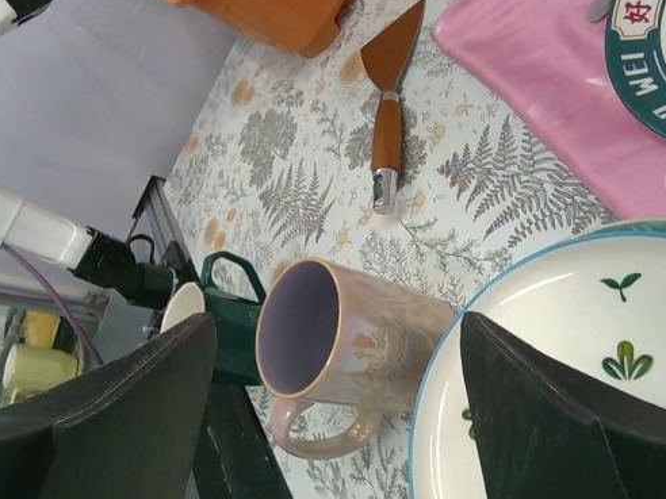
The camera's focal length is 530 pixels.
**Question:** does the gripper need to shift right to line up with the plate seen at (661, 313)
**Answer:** Yes

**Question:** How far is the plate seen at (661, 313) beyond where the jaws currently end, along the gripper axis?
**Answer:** About 5.3 cm

